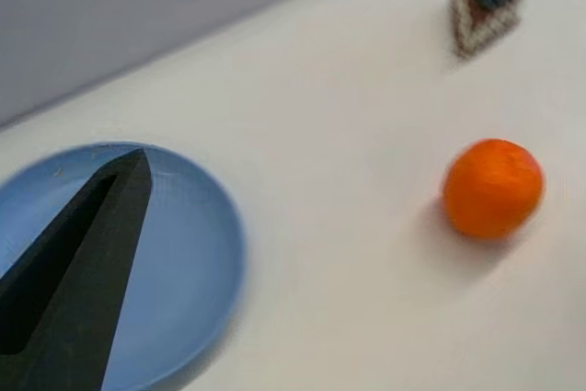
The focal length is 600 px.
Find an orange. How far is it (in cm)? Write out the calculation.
Location: (493, 187)
Edges: (455, 228), (526, 150)
Apparent size = √((526 − 455)² + (228 − 150)²) = 105 px
Physical size ≈ 7.9 cm
Distance from the camera = focal length × physical size ÷ apparent size = 600 × 7.9 ÷ 105 = 45.1 cm
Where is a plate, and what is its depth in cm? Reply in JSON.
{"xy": [190, 256], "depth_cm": 43.9}
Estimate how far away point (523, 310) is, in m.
0.448
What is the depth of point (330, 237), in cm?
46.7
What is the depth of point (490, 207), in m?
0.432
